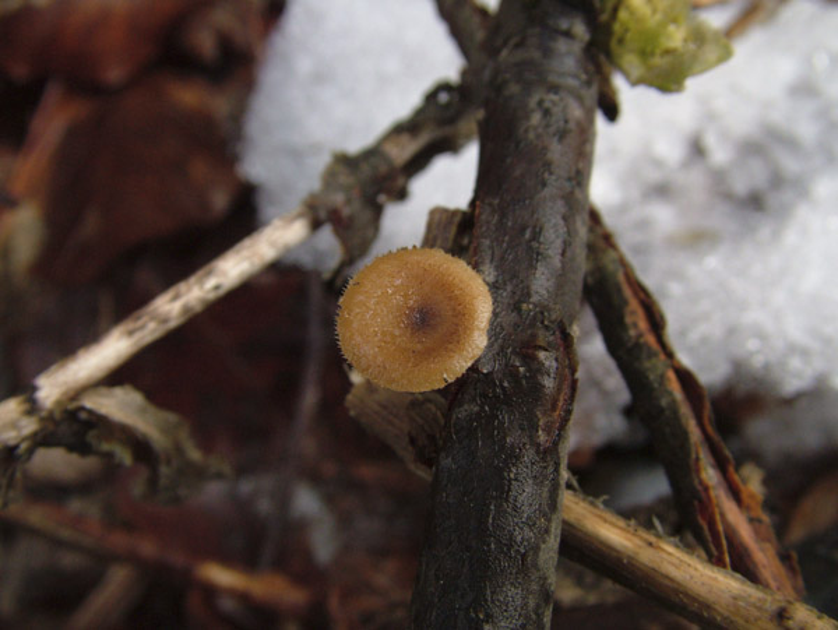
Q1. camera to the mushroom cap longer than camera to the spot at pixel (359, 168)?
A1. no

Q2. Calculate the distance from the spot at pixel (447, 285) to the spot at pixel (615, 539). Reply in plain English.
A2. Estimated: 3.0 cm.

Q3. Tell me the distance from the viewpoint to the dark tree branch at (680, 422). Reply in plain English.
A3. Roughly 8.2 cm.

